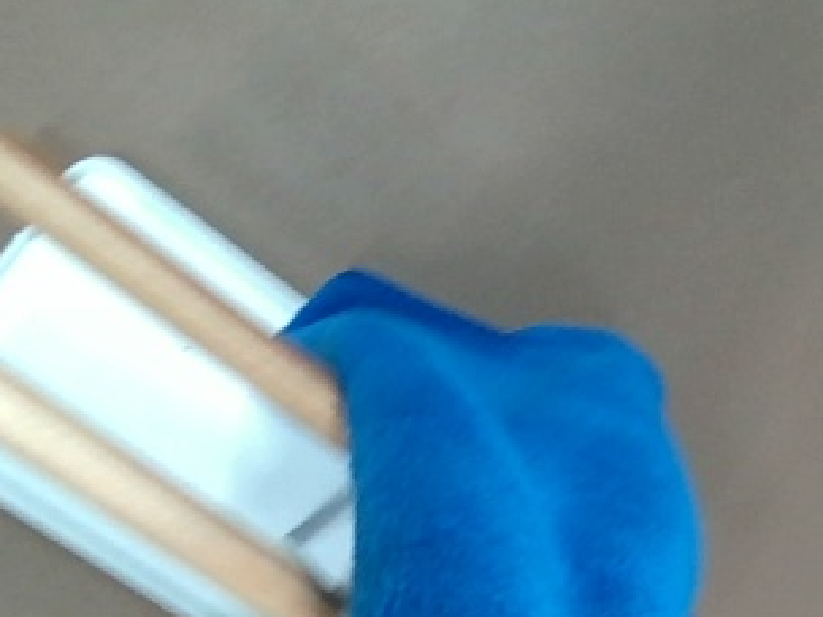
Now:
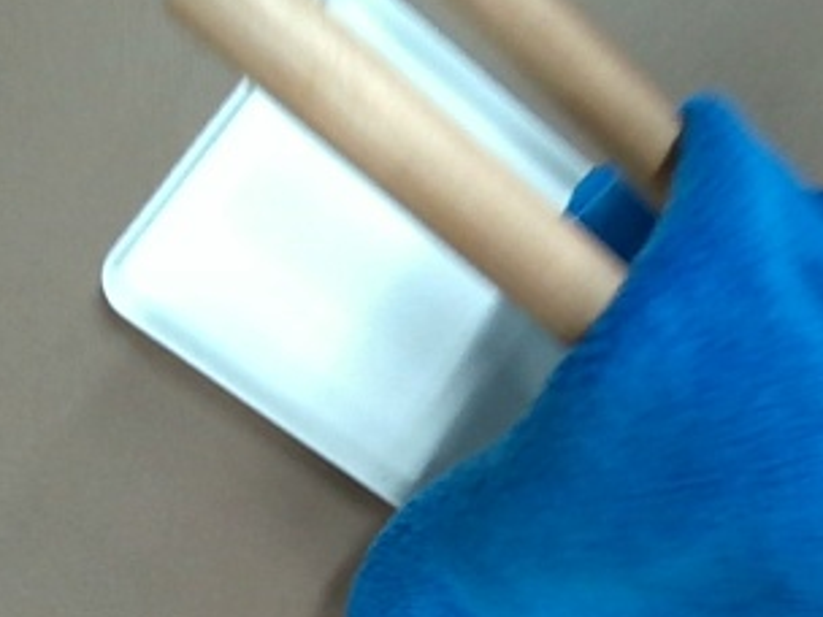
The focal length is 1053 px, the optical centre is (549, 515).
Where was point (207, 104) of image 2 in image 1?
out of view
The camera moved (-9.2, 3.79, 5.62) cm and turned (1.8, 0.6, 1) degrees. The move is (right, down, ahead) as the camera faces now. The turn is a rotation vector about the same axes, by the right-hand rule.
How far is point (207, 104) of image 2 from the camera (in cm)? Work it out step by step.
Same point in image 1: out of view, so can't triangulate
Estimated depth ≈ 26.2 cm
